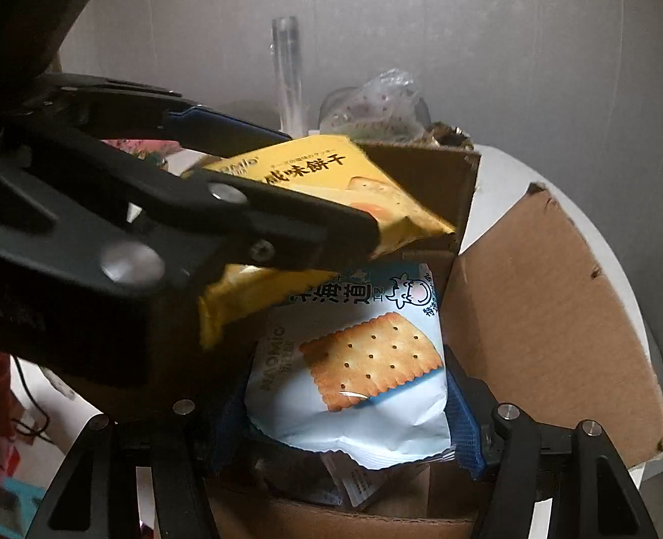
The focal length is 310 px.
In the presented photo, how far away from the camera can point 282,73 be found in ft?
1.55

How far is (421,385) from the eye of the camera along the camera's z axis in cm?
9.6

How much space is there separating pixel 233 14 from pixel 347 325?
1.34m

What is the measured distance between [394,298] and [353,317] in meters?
0.02

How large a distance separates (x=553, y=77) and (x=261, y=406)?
50.69 inches

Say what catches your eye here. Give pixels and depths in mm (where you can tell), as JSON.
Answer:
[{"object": "yellow packet", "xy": [313, 167]}, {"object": "light blue cracker packet", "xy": [359, 369], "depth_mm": 102}]

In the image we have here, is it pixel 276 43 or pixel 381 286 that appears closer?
pixel 381 286

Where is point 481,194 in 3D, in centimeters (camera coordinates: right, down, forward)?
(25.6, -12.9, 47.6)

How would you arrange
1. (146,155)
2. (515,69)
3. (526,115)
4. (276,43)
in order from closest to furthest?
(276,43), (146,155), (515,69), (526,115)

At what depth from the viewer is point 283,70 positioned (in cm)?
46.6

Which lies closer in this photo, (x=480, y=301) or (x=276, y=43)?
(x=480, y=301)

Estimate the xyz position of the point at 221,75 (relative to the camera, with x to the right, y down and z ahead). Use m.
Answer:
(-0.475, -0.823, 1.076)

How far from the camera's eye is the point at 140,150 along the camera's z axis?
0.56 meters

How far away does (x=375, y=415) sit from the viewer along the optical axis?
0.09m

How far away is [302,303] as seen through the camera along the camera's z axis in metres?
0.13

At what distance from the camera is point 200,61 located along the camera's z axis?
40.92 inches

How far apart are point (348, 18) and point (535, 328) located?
1.17 meters

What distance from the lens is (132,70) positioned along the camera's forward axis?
1092mm
